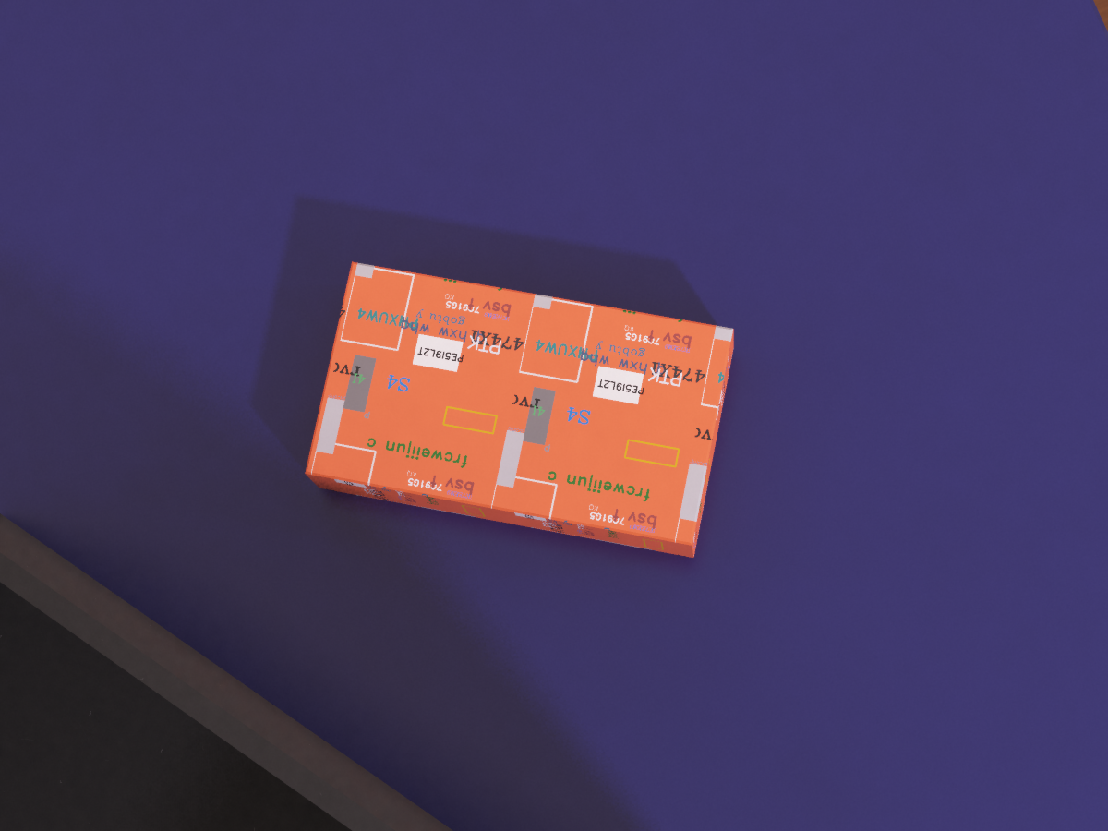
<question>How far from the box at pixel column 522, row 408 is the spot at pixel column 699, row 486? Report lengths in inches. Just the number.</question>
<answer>2.7</answer>
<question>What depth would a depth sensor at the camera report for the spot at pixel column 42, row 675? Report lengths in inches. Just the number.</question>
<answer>34.5</answer>
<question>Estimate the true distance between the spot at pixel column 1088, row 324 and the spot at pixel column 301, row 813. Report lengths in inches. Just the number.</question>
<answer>13.3</answer>
